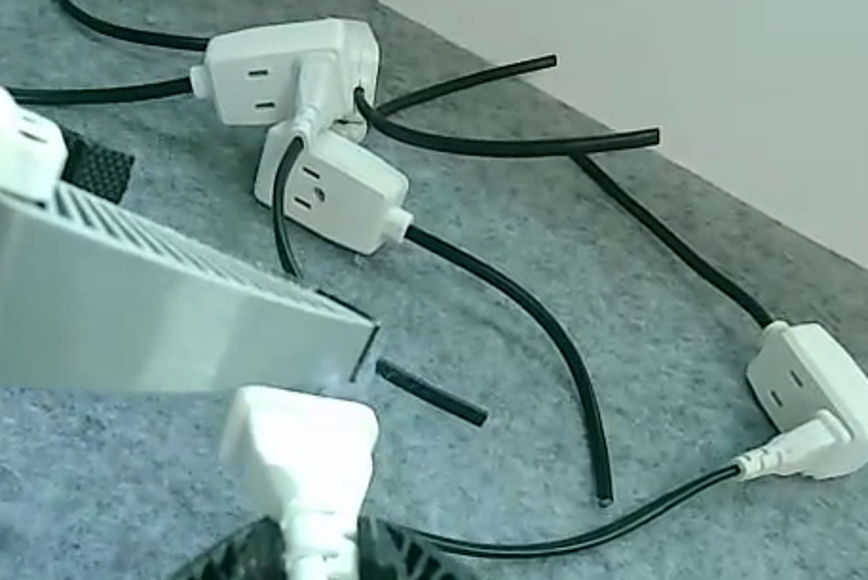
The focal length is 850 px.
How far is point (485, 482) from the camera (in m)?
0.249
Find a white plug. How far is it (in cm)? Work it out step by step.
Location: (264, 77)
Endpoints: (196, 93), (377, 72)
Span in pixels = √((377 - 196)² + (93 - 72)²) = 182 px
Real span ≈ 6.8 cm
Distance = focal length · real span / span in pixels = 850 · 6.8 / 182 = 31.8 cm
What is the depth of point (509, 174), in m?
0.371
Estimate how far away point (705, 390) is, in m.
0.308
